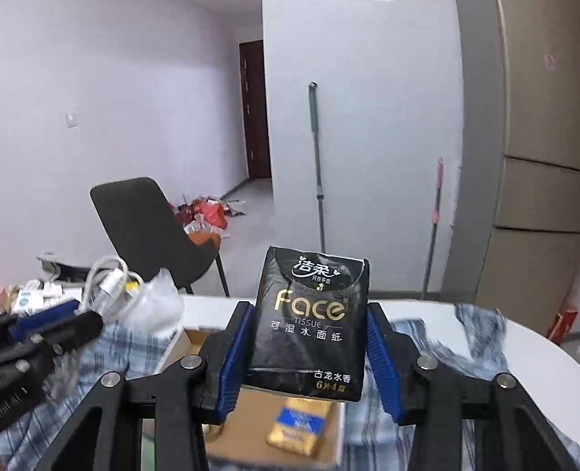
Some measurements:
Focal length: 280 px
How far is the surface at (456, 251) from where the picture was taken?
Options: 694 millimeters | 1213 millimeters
1213 millimeters
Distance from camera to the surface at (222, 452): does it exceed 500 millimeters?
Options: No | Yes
No
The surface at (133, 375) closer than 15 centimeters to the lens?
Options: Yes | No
No
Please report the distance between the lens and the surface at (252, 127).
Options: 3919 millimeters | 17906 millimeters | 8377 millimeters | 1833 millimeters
3919 millimeters
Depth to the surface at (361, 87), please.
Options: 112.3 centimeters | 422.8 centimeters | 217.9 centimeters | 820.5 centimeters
112.3 centimeters
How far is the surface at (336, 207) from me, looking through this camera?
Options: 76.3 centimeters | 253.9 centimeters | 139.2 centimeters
139.2 centimeters
